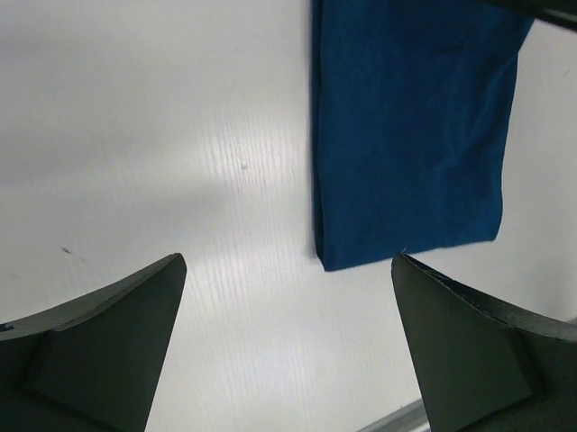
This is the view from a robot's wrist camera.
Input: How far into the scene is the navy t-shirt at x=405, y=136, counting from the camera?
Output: 0.306 m
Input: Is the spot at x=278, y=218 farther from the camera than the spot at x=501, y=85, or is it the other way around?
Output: the spot at x=501, y=85
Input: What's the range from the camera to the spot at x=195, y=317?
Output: 0.278 m
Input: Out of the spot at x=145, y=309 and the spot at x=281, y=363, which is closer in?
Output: the spot at x=145, y=309
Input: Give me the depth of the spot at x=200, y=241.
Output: 0.267 m
